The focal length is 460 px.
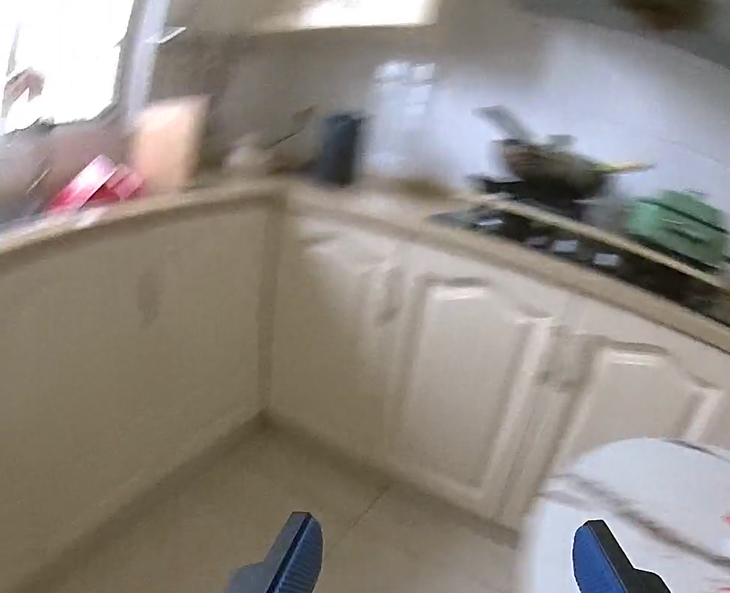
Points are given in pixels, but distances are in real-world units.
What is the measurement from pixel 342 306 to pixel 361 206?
28.4cm

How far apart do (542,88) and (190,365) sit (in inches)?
55.09

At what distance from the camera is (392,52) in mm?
1704

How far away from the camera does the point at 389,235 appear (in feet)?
3.998

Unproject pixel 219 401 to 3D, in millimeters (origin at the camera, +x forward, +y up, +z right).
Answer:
(1386, -297, -449)

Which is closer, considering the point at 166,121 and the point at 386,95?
the point at 166,121

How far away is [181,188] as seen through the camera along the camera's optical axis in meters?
1.286

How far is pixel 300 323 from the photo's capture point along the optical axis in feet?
4.728

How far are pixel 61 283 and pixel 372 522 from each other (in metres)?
1.008

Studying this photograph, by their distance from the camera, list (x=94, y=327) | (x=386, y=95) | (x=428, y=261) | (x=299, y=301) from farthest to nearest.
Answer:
(x=386, y=95), (x=299, y=301), (x=428, y=261), (x=94, y=327)

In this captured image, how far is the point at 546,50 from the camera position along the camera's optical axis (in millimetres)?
1416

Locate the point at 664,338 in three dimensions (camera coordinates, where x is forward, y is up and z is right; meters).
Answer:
(0.901, -0.065, 0.651)

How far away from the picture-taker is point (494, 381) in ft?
3.769

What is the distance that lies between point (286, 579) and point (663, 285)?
1259mm

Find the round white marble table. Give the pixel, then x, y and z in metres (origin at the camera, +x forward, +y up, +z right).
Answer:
[632,509], at (0.389, -0.206, 0.266)

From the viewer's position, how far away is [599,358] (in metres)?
0.992

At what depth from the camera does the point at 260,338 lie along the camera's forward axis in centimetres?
148.8

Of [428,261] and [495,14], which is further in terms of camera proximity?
[495,14]
